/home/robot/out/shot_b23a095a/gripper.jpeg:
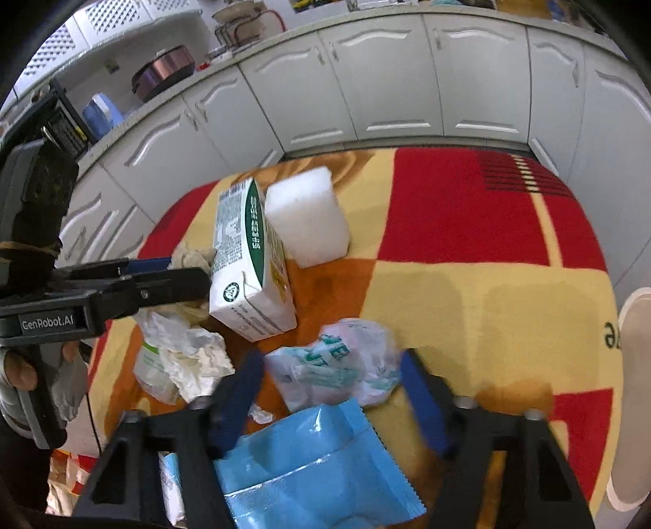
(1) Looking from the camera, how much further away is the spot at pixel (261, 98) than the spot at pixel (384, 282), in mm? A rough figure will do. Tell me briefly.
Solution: Roughly 885mm farther from the camera.
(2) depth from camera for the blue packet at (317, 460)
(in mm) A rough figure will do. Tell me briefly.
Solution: Its depth is about 82mm.
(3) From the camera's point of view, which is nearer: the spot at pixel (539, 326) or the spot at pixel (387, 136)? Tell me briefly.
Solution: It's the spot at pixel (539, 326).
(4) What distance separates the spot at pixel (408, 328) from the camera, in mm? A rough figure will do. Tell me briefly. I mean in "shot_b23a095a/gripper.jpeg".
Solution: 136mm.
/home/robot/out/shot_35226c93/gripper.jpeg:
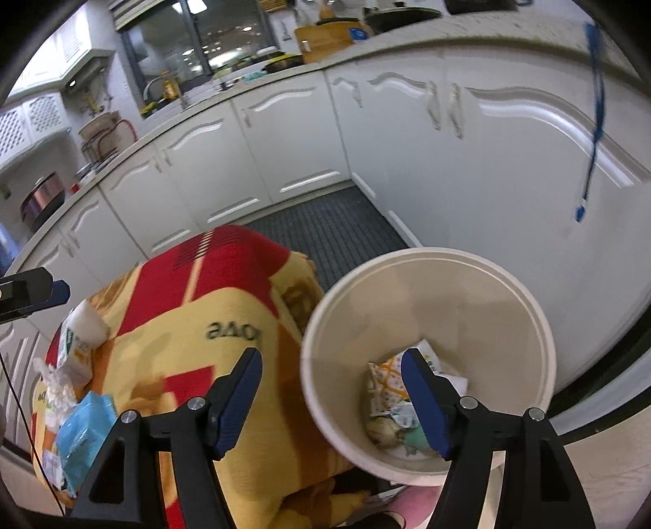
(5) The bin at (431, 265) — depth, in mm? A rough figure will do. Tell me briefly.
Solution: Roughly 306mm.
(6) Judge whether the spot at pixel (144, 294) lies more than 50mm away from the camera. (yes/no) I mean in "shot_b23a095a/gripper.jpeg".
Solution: yes
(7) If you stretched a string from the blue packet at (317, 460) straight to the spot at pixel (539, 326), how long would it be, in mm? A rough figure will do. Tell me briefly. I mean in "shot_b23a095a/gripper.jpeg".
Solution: Roughly 136mm in a straight line.
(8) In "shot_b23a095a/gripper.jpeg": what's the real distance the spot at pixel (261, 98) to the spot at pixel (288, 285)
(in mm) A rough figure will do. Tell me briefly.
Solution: Close to 1388mm.
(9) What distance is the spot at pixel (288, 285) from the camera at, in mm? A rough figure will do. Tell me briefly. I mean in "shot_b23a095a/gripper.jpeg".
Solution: It's roughly 171mm from the lens.
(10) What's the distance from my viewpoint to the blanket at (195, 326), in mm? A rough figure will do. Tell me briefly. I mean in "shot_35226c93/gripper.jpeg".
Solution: Its depth is about 214mm.
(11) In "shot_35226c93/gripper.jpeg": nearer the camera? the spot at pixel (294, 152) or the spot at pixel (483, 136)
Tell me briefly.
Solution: The spot at pixel (483, 136) is nearer.
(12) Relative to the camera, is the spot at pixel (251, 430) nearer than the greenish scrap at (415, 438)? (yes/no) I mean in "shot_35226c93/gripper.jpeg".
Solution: yes
